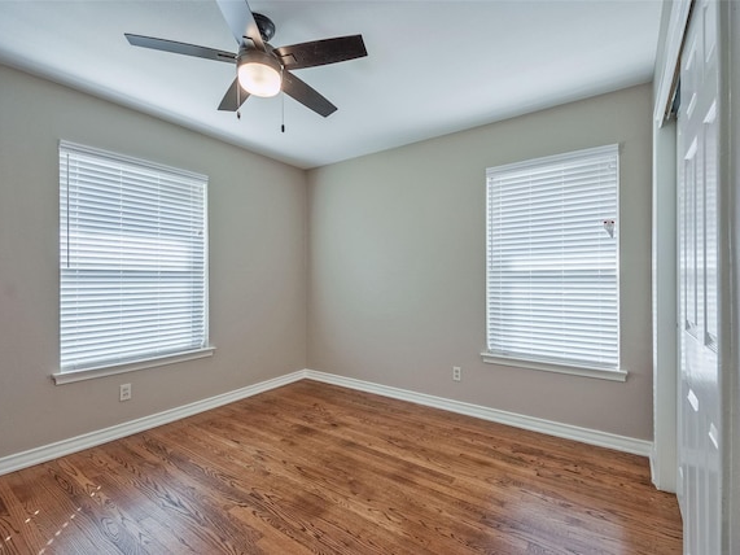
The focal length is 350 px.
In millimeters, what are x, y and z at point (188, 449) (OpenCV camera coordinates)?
(-1302, 1241, 2587)

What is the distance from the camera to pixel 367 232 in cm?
381

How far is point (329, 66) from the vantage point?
2221mm

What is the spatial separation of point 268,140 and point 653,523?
394 cm

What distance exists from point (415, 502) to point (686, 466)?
126 centimetres

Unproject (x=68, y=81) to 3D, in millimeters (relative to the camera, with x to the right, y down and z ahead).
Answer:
(-2056, -1344, 2492)

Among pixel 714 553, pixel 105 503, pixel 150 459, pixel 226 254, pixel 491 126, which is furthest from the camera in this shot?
pixel 226 254

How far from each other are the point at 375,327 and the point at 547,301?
5.73 ft

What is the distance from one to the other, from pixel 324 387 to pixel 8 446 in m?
2.43

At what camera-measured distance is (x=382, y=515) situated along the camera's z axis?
1806 mm

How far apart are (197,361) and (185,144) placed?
198 centimetres

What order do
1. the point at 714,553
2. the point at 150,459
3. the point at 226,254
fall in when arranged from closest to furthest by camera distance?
1. the point at 714,553
2. the point at 150,459
3. the point at 226,254

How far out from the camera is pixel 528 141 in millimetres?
2776

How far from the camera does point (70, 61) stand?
2.27 metres

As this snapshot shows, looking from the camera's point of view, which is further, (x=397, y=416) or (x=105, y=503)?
(x=397, y=416)

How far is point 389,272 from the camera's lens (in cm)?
363

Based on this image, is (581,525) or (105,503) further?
(105,503)

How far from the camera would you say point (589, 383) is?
2.51 meters

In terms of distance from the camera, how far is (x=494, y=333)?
9.73ft

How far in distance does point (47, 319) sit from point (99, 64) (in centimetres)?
172

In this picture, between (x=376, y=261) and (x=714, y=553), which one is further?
(x=376, y=261)

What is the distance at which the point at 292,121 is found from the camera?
9.86ft

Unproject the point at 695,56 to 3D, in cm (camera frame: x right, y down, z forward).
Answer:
(105, -71, 107)
